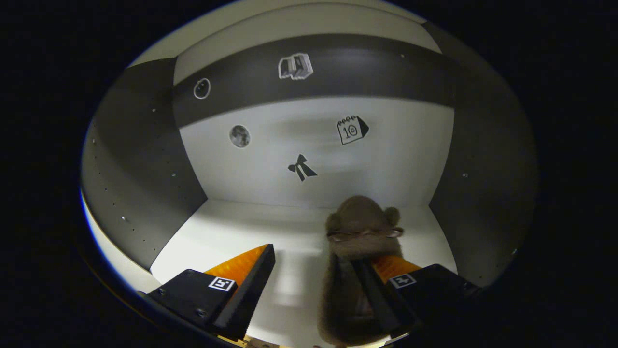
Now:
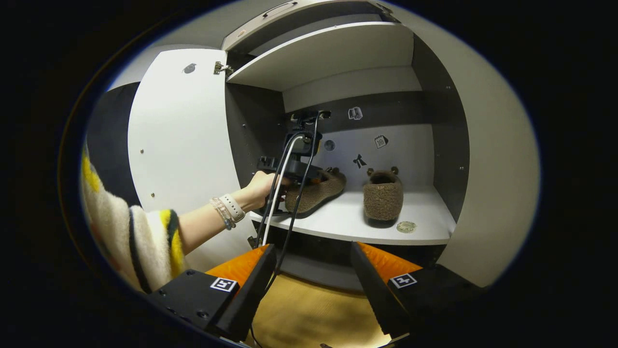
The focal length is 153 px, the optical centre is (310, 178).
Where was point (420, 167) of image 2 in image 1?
[420, 182]
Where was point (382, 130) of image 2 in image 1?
[354, 106]
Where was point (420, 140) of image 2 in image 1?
[431, 133]
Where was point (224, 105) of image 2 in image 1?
out of view
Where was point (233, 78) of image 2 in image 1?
out of view
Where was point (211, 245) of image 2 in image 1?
out of view
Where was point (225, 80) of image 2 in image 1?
out of view
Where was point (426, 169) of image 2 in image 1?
[427, 185]
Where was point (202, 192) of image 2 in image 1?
out of view
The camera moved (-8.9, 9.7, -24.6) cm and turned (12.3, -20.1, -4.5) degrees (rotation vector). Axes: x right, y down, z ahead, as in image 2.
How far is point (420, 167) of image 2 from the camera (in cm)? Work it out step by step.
In image 1: (420, 182)
Lens distortion: too large to triangulate
Depth ≈ 37.2 cm
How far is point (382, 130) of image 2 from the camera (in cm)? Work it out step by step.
In image 1: (354, 106)
Lens distortion: too large to triangulate
Depth ≈ 40.3 cm
